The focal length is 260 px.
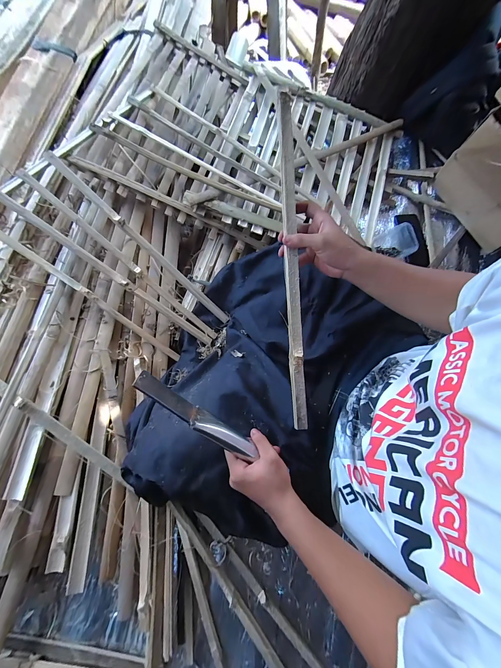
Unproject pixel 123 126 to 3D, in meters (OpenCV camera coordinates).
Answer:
(-0.308, -0.501, 0.619)

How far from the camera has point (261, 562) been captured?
1.799 feet

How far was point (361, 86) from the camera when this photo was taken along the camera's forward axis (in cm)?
82.0

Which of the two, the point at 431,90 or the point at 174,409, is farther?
the point at 431,90

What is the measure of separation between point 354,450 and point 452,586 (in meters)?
0.208

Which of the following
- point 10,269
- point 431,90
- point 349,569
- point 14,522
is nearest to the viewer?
point 349,569

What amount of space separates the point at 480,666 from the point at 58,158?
896mm

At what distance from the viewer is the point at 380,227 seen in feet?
2.510

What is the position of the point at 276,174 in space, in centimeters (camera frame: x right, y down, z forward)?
(6.7, -41.6, 66.8)

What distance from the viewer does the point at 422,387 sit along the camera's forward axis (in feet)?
0.929

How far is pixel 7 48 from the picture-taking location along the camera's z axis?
0.696 metres

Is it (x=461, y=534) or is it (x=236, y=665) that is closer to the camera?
(x=461, y=534)

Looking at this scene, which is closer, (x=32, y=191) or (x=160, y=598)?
(x=160, y=598)

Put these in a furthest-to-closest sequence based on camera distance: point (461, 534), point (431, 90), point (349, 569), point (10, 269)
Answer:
1. point (431, 90)
2. point (10, 269)
3. point (349, 569)
4. point (461, 534)

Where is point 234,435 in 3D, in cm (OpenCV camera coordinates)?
(-2.4, 15.0, 37.8)

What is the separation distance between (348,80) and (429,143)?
1.046ft

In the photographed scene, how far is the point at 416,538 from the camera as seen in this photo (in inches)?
8.75

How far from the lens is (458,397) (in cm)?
22.8

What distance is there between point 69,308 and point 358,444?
62.8 centimetres

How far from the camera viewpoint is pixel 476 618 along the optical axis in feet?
0.520

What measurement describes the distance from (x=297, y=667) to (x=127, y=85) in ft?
4.555

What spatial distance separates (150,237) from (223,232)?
186 mm

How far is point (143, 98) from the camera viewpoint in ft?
2.115
